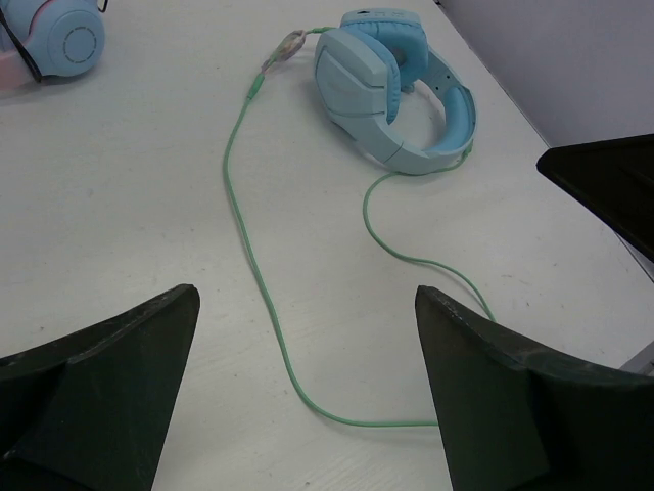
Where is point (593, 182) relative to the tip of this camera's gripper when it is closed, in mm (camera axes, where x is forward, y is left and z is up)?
(43, -138, 49)

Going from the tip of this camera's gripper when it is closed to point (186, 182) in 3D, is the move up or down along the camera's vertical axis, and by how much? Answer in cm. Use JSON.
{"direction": "up", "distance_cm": 7.9}

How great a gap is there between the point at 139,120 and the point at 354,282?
0.26 metres

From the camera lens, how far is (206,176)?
15.11 inches

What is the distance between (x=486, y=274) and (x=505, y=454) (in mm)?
394

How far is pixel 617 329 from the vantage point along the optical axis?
1.548 feet

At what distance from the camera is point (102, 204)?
13.31 inches

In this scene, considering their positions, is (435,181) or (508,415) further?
(435,181)

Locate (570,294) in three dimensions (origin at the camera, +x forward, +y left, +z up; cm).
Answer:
(47.3, -29.9, -5.3)

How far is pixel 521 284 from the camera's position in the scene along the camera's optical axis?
17.87 inches

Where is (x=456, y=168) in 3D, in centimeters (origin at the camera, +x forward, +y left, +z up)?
(51.0, -17.5, 10.3)

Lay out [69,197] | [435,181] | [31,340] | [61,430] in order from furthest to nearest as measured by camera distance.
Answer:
[435,181] → [69,197] → [31,340] → [61,430]

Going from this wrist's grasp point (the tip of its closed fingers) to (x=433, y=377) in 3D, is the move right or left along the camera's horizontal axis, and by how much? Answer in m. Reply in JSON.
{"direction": "right", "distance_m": 0.042}

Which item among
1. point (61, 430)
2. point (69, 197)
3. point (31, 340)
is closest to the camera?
point (61, 430)

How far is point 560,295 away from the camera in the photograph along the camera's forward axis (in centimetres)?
46.7

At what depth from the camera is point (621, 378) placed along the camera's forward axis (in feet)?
0.20

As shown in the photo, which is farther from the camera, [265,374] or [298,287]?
[298,287]

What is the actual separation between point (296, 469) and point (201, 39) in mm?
459

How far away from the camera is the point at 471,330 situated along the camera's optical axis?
99mm

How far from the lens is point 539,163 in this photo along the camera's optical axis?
209mm

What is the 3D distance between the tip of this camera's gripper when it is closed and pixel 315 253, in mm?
235

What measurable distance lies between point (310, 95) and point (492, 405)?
1.499ft

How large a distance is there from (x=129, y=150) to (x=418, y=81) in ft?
1.33

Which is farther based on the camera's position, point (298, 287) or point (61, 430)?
point (298, 287)

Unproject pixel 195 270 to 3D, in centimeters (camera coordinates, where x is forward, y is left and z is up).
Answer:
(33.8, 10.4, -1.8)

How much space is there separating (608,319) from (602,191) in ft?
1.22

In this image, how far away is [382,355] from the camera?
35.9 cm
